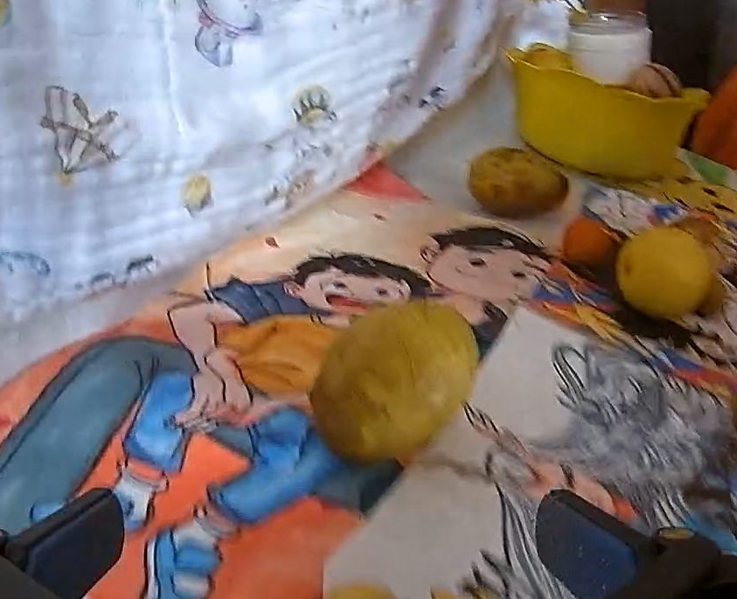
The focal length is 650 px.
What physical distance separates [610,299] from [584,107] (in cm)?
24.0

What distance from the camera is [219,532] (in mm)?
197

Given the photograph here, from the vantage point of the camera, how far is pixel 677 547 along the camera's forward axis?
87 millimetres

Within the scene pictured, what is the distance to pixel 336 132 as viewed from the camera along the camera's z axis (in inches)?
13.21

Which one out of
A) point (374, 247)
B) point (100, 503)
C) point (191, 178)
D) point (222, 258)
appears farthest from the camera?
point (374, 247)

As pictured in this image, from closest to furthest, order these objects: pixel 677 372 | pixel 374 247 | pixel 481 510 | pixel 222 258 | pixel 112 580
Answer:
pixel 112 580
pixel 481 510
pixel 677 372
pixel 222 258
pixel 374 247

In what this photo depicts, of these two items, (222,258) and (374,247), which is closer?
(222,258)

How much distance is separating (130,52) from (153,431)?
13.7 centimetres

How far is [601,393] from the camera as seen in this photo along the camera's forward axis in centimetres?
29.1

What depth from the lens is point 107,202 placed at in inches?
8.36

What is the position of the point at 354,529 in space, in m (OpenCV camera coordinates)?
(-0.004, 0.076, 0.205)

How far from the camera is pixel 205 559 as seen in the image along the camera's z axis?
18.7cm

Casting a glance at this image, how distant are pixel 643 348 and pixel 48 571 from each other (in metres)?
0.312

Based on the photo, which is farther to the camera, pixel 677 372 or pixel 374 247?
pixel 374 247

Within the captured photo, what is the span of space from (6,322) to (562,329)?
0.859 feet

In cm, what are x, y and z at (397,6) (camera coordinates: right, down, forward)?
(1.8, -16.6, 34.0)

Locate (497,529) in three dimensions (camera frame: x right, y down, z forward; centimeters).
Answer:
(4.5, 7.9, 21.1)

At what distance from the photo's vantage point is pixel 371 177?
0.468 m

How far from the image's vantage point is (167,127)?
0.224 metres

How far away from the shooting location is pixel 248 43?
247 mm

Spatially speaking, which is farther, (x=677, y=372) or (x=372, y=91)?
(x=372, y=91)

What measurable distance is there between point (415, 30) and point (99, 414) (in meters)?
0.285

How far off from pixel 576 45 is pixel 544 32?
11.3 centimetres
